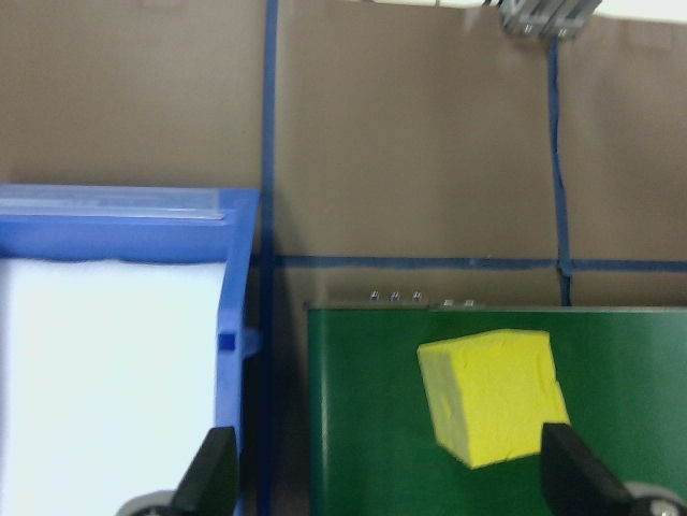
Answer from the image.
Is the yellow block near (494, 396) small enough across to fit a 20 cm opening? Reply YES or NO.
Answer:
YES
